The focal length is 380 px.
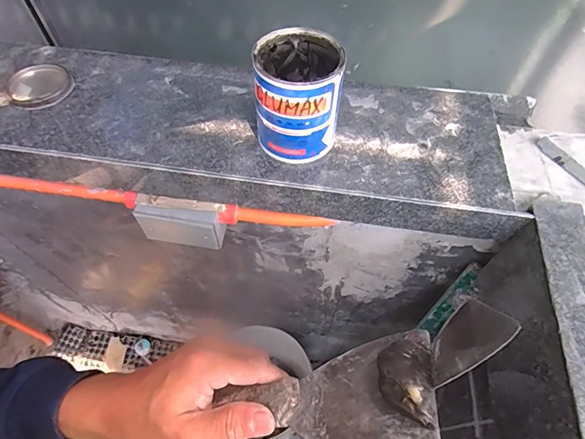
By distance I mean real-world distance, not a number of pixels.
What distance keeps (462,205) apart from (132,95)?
47.8 centimetres

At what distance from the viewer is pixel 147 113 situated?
20.87 inches

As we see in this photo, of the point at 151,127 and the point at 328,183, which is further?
the point at 151,127

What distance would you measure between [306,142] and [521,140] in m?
0.32

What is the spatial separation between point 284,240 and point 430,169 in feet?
0.87

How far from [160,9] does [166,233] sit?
51.0cm

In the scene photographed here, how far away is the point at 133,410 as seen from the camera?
24.8cm

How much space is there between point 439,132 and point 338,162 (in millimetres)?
152

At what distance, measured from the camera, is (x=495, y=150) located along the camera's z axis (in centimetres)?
49.4

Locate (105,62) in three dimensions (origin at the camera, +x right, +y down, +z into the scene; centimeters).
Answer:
(-29.6, -24.8, 59.2)

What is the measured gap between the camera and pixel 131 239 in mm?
749

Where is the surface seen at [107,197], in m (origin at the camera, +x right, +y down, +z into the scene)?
(-0.273, -0.033, 0.556)

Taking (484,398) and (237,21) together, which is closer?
(484,398)

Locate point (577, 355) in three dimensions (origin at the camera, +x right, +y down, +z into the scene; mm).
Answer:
(270, 129, 356)

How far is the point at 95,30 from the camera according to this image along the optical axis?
2.789ft

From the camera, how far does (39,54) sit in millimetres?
594

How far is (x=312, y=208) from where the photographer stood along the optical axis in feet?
1.64

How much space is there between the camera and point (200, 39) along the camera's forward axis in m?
0.78

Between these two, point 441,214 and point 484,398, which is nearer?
point 441,214

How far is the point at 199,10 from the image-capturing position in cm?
74.0

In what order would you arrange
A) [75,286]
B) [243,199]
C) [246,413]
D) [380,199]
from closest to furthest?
[246,413]
[380,199]
[243,199]
[75,286]

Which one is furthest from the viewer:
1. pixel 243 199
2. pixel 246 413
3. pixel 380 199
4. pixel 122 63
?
pixel 122 63

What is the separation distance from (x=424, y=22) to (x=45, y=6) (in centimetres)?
77.0
